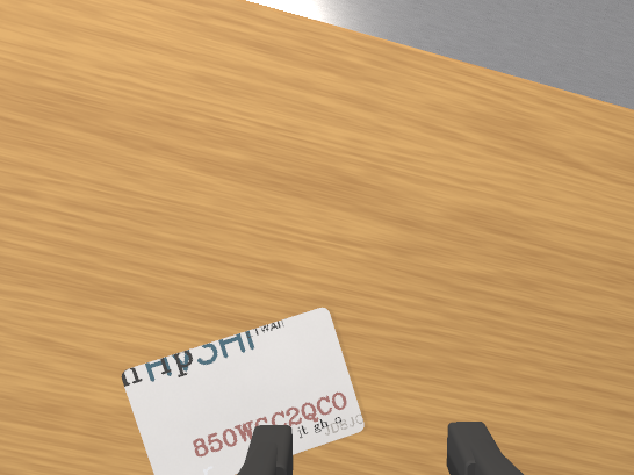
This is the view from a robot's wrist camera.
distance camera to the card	9.4 inches.
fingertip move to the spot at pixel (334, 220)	0.3 inches left / 2.1 inches up / 3.5 inches forward.
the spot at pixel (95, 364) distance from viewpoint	9.2 inches.
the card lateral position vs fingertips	1.9 inches left.
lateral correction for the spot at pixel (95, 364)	4.1 inches left.
